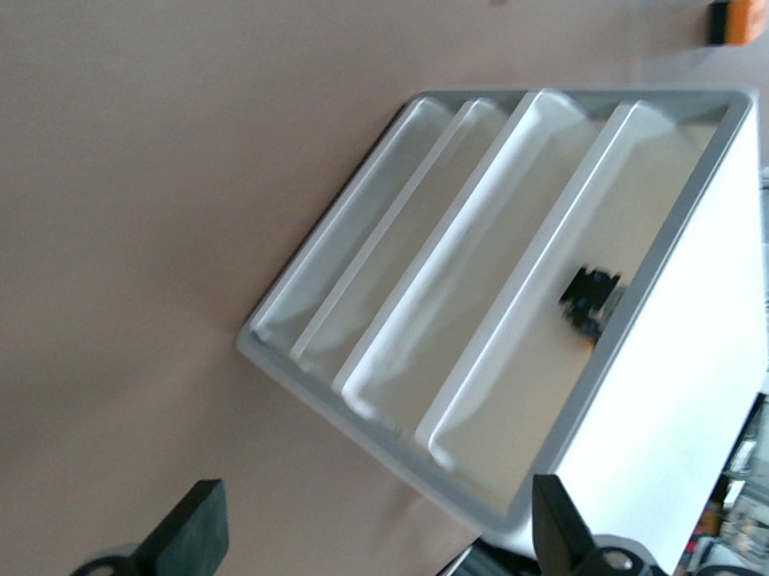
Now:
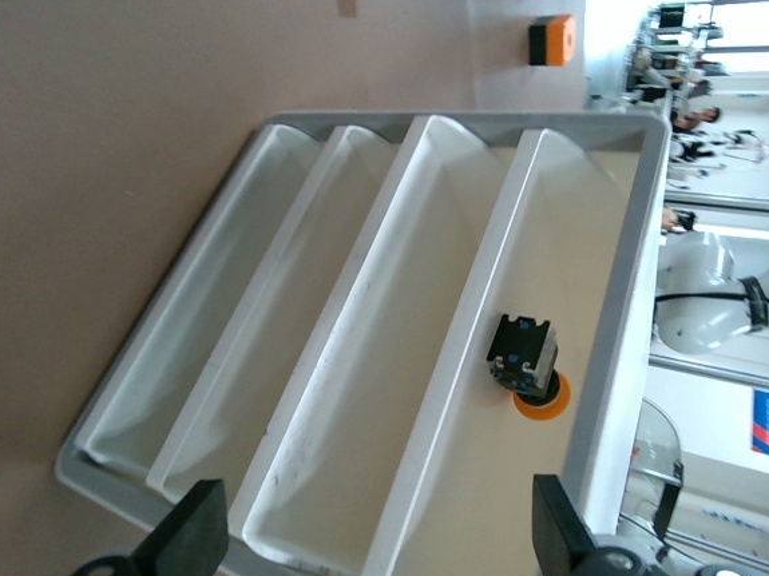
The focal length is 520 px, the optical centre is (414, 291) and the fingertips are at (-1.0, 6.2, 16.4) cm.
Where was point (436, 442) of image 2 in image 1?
[488, 351]
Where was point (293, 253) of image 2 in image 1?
[417, 199]
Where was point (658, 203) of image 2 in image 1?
[727, 172]
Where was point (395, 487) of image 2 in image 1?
[452, 375]
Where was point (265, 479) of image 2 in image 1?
[363, 357]
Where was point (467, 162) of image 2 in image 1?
[572, 132]
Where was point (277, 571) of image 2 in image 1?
[363, 421]
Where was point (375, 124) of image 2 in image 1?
[501, 99]
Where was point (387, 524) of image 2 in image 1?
[440, 400]
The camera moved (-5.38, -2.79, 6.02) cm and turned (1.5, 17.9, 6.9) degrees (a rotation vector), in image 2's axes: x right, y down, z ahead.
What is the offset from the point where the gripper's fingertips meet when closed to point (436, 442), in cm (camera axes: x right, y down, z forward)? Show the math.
Match in image 1: (488, 351)
Lens distortion: small
With the camera's turn undone = (488, 351) rotated by (-1.5, -17.9, -6.9) degrees = (332, 366)
Shift in x = 332 - 436 = -104 px
Pixels from centre = 332 - 414 = -82 px
Depth = (focal length · move right - pixels from centre · move ahead) / shift = (520 · (-5.38) - (-82) · 6.02) / (-104) = (-2797.6 - (-493.64)) / (-104) = -2303.96 / (-104) = 22.2 cm
Right of the camera = (x - centre x) · depth / focal length = (436 - 414) · 22.2 / 520 = 0.9 cm
Down from the camera = (y - centre y) · depth / focal length = (442 - 291) · 22.2 / 520 = 6.4 cm
Offset = (right, down, depth) - fingertips = (0.9, 6.4, 22.2) - (-1.0, 6.2, 16.4) = (1.9, 0.2, 5.8) cm
Between the fingers? no
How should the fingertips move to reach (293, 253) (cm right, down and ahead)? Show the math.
Match in image 1: (417, 199)
Lens distortion: small
With the camera's turn undone = (417, 199) rotated by (-1.5, -17.9, -6.9) degrees = (239, 219)
Shift in x = 239 - 293 = -54 px
Pixels from centre = 239 - 414 = -175 px
Depth = (focal length · move right - pixels from centre · move ahead) / shift = (520 · (-5.38) - (-175) · 6.02) / (-54) = (-2797.6 - (-1053.5)) / (-54) = -1744.1 / (-54) = 32.3 cm
Right of the camera = (x - centre x) · depth / focal length = (293 - 414) · 32.3 / 520 = -7.5 cm
Down from the camera = (y - centre y) · depth / focal length = (253 - 291) · 32.3 / 520 = -2.4 cm
Offset = (right, down, depth) - fingertips = (-7.5, -2.4, 32.3) - (-1.0, 6.2, 16.4) = (-6.5, -8.6, 15.9) cm
Between the fingers? no
